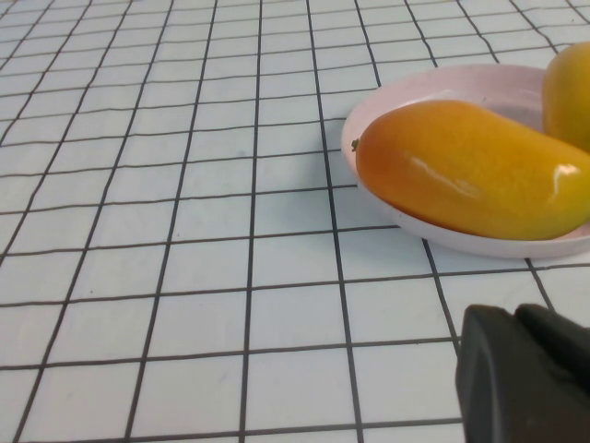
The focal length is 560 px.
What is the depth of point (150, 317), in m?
0.277
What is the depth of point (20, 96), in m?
0.462
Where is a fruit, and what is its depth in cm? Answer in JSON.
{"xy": [455, 165], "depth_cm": 27.4}
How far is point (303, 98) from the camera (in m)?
0.418
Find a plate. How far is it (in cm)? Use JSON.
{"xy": [504, 88], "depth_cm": 38.3}
